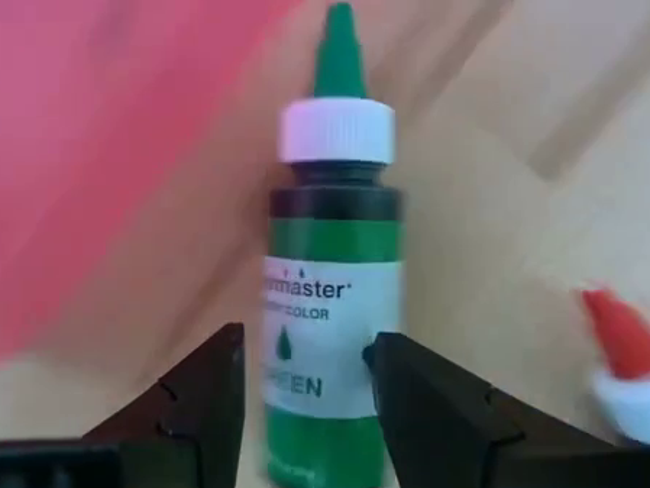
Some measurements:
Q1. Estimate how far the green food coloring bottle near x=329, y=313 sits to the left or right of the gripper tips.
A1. 0.003 m to the right

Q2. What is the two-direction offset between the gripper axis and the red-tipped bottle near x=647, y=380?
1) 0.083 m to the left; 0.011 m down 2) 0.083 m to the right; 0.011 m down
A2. 2)

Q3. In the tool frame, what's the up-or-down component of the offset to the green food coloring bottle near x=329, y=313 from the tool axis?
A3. 0.009 m up

